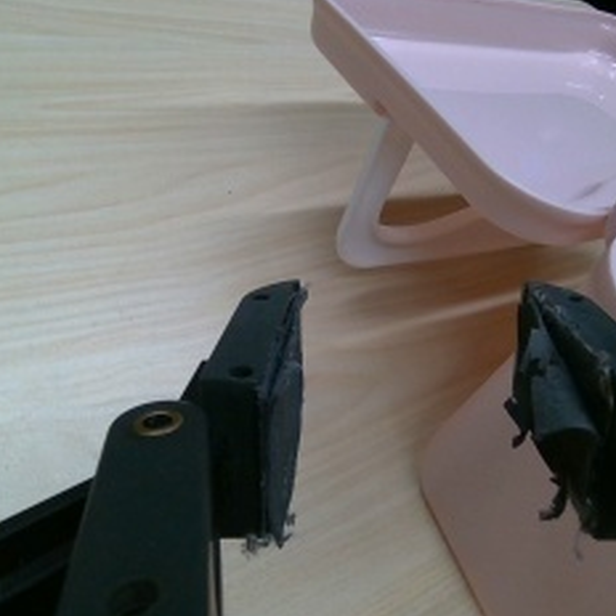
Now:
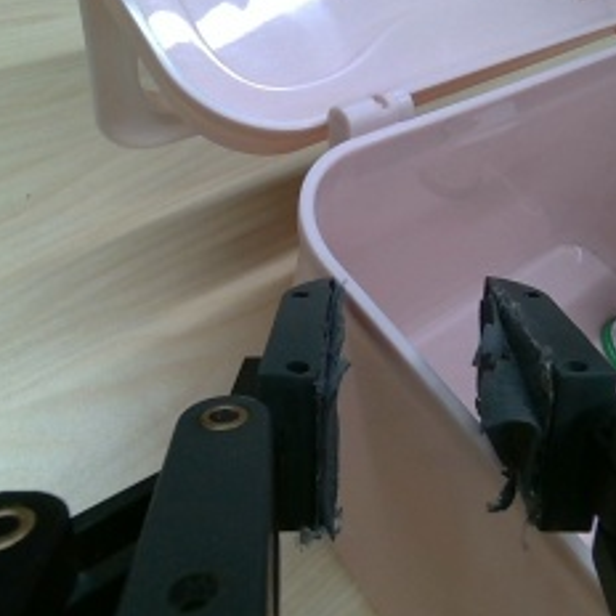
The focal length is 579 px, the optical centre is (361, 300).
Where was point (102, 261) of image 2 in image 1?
[286, 266]
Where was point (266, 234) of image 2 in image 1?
[425, 278]
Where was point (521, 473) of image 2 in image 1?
on the gripper
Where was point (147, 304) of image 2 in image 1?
[320, 314]
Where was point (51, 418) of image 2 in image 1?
hidden
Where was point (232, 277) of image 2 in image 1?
[393, 309]
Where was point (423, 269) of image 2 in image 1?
hidden
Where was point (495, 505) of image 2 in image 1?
on the gripper
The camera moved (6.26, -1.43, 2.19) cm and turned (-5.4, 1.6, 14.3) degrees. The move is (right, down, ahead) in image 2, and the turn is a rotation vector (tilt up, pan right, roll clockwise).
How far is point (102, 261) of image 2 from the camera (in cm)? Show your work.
Same point in image 1: (286, 266)
Lens distortion: small
Without the rotation = (286, 266) rotated by (5.4, -1.6, -14.3) degrees = (256, 233)
Disparity in x = 256 − 102 = 154 px
Pixels from centre = 256 − 361 = -105 px
Depth = (focal length × move right − pixels from centre × move ahead) / disparity = (579 × 6.26 − (-105) × 2.19) / 154 = (3624.54 − (-229.95)) / 154 = 3854.49 / 154 = 25.0 cm
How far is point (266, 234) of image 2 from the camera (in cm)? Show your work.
Same point in image 1: (425, 278)
Lens distortion: small
Without the rotation = (425, 278) rotated by (5.4, -1.6, -14.3) degrees = (395, 210)
Disparity in x = 395 − 266 = 129 px
Pixels from centre = 395 − 361 = 34 px
Depth = (focal length × move right − pixels from centre × move ahead) / disparity = (579 × 6.26 − 34 × 2.19) / 129 = (3624.54 − 74.46) / 129 = 3550.08 / 129 = 27.5 cm
